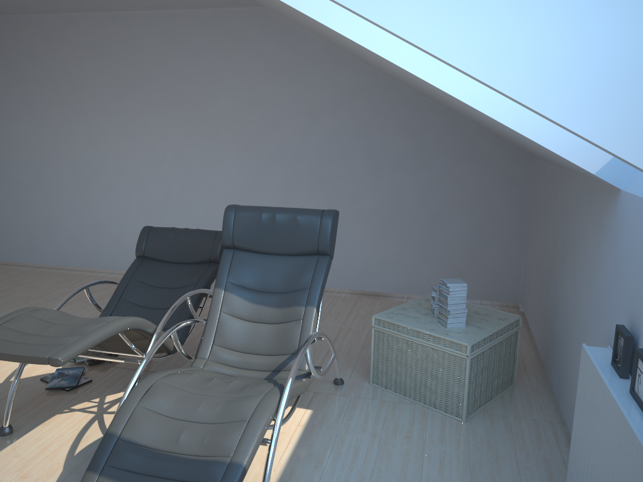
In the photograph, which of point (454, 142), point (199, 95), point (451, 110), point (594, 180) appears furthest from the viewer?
point (199, 95)

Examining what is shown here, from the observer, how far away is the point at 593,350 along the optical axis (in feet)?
8.28

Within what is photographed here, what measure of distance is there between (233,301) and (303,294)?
436 mm

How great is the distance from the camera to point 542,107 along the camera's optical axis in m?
1.30

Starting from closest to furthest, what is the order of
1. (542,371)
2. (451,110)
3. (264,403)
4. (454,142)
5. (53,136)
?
1. (264,403)
2. (542,371)
3. (451,110)
4. (454,142)
5. (53,136)

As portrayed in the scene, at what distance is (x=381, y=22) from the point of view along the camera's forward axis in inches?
53.0

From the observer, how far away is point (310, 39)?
5.58 m

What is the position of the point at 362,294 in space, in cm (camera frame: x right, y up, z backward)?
(44, -57, -598)

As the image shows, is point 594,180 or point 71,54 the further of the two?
point 71,54

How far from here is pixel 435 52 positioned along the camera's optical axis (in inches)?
52.4

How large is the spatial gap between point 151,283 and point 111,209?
267 centimetres

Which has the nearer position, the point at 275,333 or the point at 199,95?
the point at 275,333

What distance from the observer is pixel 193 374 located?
2.86m

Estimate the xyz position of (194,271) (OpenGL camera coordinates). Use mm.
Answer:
(-959, -230, -4202)

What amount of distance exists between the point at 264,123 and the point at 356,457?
380 centimetres

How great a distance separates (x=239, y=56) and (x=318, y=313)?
11.5ft

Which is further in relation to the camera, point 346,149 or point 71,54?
point 71,54

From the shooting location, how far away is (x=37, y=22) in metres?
6.23

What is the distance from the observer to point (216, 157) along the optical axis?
606 cm

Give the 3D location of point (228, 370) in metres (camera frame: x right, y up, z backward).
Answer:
(-0.53, -0.74, -3.19)

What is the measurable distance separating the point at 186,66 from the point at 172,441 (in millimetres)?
4555

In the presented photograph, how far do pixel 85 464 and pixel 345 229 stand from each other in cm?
355

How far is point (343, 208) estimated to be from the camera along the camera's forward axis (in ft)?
19.2
